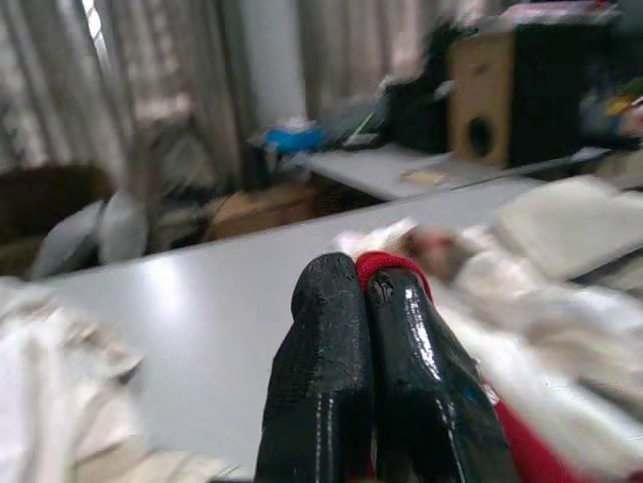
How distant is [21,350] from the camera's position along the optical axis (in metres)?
0.335

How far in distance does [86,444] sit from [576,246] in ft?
1.835

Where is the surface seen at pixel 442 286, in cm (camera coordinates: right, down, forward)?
(12.1, 4.2, 42.6)

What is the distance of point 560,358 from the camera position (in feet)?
1.177

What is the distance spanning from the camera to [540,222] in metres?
0.554

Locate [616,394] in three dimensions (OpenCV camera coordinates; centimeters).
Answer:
(23.3, 11.9, 33.0)

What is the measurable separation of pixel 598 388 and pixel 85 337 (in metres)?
0.488

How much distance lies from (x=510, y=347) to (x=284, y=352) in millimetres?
314

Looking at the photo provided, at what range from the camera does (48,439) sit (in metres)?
0.293

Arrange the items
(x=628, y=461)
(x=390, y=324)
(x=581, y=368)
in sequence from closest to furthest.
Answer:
(x=390, y=324)
(x=628, y=461)
(x=581, y=368)

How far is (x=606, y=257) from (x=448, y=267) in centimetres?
22.1

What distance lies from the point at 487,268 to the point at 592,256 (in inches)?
8.06

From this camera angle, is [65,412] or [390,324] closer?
[390,324]

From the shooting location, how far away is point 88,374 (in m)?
0.376

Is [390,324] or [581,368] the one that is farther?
[581,368]

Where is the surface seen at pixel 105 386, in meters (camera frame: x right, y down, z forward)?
(-0.189, 0.122, 0.356)

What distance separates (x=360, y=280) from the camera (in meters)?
0.086

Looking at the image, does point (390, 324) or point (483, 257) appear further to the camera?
point (483, 257)

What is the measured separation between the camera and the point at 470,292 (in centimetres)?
39.7

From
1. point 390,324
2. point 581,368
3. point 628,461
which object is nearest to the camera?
point 390,324

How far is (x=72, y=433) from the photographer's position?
31.3cm

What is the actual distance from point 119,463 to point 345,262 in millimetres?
322

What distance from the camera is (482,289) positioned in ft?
1.275
